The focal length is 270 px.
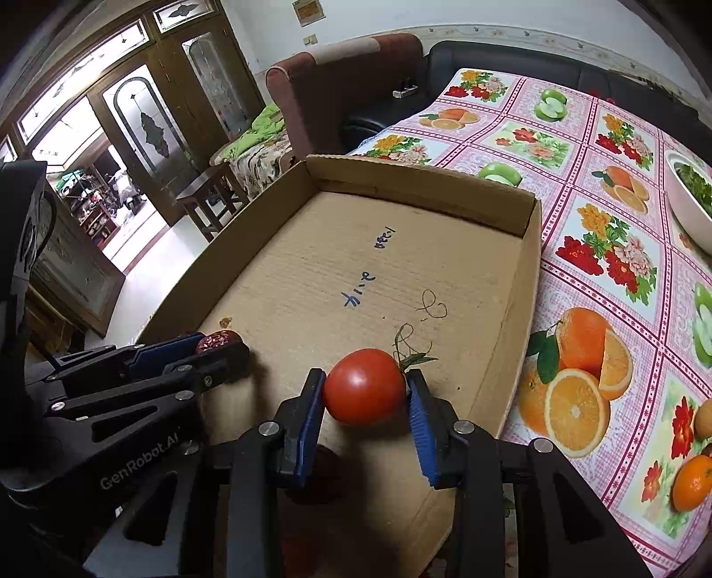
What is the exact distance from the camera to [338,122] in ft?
3.595

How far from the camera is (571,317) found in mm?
132

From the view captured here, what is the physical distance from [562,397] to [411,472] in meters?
0.088

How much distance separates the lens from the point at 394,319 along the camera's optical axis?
15.4 centimetres

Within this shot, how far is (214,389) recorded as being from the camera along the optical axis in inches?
5.95

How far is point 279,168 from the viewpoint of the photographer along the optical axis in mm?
1361

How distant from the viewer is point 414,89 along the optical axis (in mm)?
1131

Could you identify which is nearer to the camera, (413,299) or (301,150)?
(413,299)

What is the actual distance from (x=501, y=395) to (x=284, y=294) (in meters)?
0.146

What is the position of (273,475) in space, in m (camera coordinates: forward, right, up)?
(0.060, -0.024, -0.045)

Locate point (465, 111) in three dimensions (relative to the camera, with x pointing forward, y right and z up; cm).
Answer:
(30.2, 14.7, 28.1)

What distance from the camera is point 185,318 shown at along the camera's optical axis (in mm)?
175

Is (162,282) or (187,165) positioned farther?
(187,165)

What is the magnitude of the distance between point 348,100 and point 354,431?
1396 mm

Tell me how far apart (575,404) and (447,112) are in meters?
0.393

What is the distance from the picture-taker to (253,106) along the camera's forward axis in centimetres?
234.0

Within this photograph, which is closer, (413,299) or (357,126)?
(413,299)

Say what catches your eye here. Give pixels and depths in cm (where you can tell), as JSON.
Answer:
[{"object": "date", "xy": [218, 341]}, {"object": "red tomato", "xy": [364, 387], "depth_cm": 10.0}]
